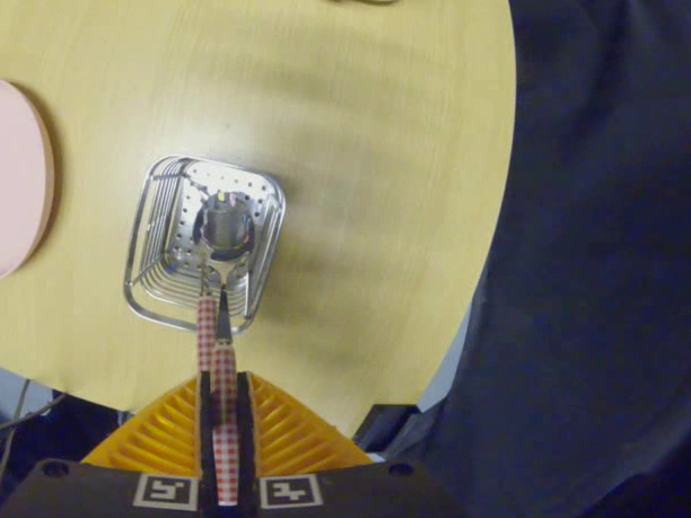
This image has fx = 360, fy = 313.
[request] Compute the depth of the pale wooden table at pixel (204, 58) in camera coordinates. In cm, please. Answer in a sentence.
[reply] Looking through the camera, the pale wooden table at pixel (204, 58) is about 23.6 centimeters away.
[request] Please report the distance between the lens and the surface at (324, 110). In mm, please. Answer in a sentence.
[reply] The z-distance from the camera to the surface at (324, 110) is 275 millimeters.
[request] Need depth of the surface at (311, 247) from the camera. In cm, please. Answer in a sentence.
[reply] The depth of the surface at (311, 247) is 30.2 centimeters.
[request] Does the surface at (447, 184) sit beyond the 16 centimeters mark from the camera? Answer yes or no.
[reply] yes
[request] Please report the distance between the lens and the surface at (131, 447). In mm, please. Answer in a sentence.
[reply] From the viewpoint of this photo, the surface at (131, 447) is 77 millimeters away.
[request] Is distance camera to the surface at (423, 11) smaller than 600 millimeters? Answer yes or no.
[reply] yes
